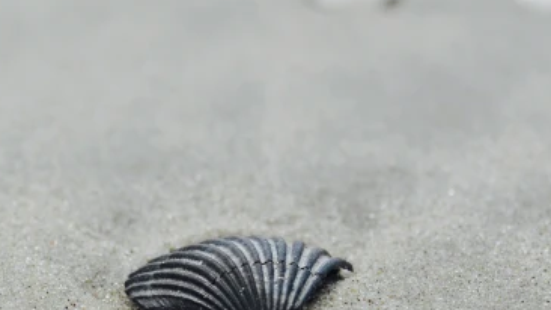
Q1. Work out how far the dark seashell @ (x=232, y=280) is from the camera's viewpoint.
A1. 24.7 cm

